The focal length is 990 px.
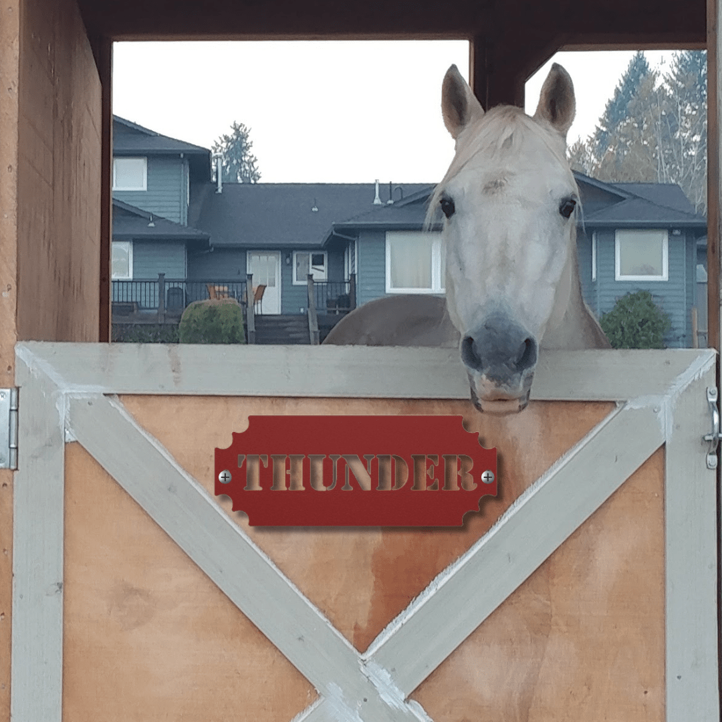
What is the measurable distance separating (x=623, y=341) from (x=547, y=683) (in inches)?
901

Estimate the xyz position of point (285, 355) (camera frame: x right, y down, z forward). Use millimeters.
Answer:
(-161, -12, 2111)

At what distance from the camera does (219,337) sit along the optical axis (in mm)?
19234

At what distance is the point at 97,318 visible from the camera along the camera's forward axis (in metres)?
3.55

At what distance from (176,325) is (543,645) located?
2106cm

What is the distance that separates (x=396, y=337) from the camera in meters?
5.07

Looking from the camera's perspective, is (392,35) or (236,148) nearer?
(392,35)

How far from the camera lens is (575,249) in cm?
281

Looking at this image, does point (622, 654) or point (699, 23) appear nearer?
point (622, 654)

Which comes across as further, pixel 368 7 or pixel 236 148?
pixel 236 148

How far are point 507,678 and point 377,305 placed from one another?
3.50m

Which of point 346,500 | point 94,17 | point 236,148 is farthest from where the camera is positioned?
point 236,148

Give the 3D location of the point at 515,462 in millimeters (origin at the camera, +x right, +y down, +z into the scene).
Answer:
(331, 217, 2115)

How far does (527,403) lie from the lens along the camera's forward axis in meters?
2.04

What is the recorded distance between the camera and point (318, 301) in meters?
26.9

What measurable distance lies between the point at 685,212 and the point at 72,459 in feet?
88.1

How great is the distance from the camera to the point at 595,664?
2.11 meters

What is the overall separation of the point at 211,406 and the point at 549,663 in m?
0.91

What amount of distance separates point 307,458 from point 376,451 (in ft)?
0.47

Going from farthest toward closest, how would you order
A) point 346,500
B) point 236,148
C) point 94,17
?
point 236,148, point 94,17, point 346,500

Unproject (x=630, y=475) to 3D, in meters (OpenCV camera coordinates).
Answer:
(0.58, 0.25, 2.12)

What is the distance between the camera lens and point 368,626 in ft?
6.89

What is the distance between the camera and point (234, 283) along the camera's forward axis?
2652cm
